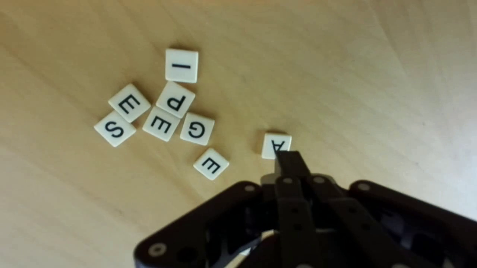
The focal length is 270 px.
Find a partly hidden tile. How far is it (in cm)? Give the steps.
Location: (114, 128)
Edges: (104, 118), (125, 139)
Size in pixels = √((125 − 104)² + (139 − 118)²) = 30 px
Actual size ≈ 1.8 cm
Depth = focal length × actual size / size in pixels = 270 × 1.8 / 30 = 16.2 cm
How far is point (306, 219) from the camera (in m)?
0.093
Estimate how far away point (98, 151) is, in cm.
18.3
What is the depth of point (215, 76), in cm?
17.3
